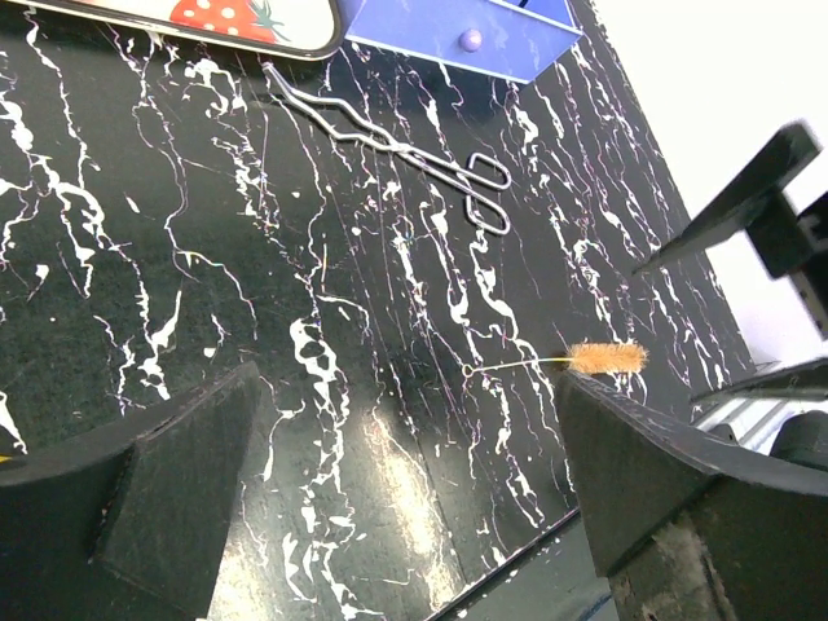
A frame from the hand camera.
The brush located at [590, 359] is located 12.9 inches from the end effector's fingertips.
From the fingertips, the distance to the blue box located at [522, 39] comes to 17.2 inches.
Measured along the approach axis, the fingertips are short of the strawberry-print tray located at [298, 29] by 13.1 inches.
